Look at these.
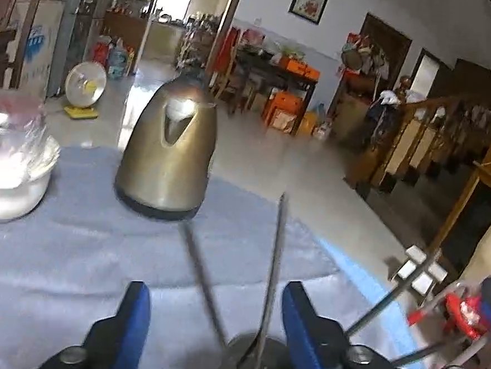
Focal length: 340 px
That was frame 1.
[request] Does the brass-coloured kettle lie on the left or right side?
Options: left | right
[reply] left
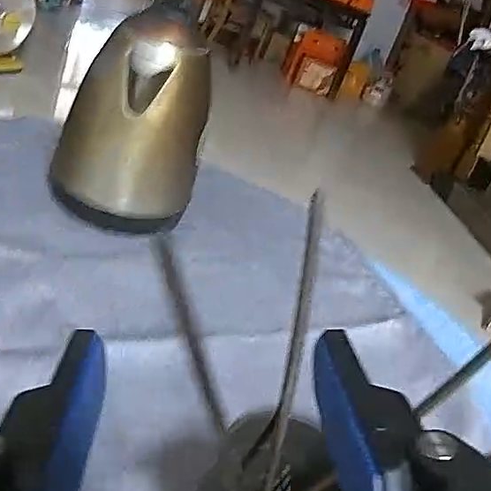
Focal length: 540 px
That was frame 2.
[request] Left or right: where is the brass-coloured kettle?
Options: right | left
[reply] left
